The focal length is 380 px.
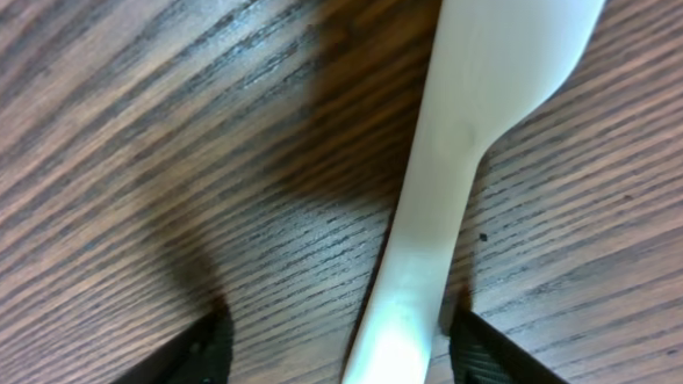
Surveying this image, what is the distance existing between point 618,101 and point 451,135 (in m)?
0.028

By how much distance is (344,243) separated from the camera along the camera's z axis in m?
0.081

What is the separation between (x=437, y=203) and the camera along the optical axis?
7.5 cm

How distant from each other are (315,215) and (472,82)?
0.038 meters

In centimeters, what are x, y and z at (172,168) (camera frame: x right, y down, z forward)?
(-3.2, -0.4, 7.1)

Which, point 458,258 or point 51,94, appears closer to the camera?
point 51,94

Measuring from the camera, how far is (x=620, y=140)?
0.069 m

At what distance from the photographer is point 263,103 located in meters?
0.064

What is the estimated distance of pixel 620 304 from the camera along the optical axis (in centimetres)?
9.2

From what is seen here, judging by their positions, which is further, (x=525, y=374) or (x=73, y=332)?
(x=73, y=332)

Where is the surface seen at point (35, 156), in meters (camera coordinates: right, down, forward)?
(-0.057, -0.007, 0.069)

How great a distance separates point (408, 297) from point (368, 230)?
2.1 cm

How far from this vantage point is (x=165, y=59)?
6.0cm

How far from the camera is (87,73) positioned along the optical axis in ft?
0.200

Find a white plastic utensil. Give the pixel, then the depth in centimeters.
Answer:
(466, 138), 6.8 centimeters

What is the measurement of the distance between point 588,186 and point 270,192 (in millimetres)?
62

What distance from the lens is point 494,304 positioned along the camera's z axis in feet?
0.300
